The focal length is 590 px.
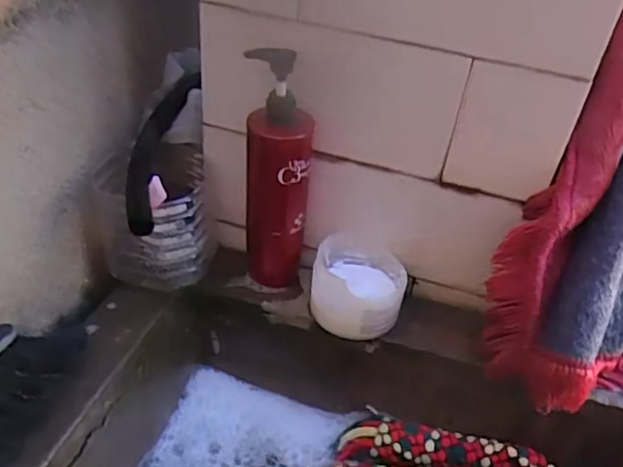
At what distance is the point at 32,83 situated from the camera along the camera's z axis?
0.54m

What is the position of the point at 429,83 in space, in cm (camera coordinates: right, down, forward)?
(11.3, -14.2, 56.6)

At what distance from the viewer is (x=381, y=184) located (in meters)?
0.65

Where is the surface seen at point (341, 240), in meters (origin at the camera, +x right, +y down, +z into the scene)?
(0.035, 0.008, 0.697)

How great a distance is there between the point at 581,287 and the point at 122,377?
1.526 ft

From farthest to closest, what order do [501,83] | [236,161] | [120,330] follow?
1. [236,161]
2. [120,330]
3. [501,83]

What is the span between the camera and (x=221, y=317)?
703mm

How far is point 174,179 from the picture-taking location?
0.73m

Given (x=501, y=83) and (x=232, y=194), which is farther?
(x=232, y=194)

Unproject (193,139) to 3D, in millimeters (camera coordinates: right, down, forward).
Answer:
(-144, -114, 724)

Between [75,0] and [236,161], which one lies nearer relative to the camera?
[75,0]

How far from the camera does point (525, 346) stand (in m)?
0.60

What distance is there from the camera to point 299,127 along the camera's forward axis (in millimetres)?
605

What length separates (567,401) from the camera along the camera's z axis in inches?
22.99

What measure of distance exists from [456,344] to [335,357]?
5.38 inches

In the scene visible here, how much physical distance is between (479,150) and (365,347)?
0.25 meters

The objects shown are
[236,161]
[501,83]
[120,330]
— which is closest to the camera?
[501,83]

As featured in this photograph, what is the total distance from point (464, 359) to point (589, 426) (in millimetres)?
147

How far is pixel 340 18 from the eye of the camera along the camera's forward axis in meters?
0.57

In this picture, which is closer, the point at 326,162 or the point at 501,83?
the point at 501,83

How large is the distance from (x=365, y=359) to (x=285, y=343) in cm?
9.5

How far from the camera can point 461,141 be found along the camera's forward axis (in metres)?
0.60

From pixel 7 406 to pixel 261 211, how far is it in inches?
11.80
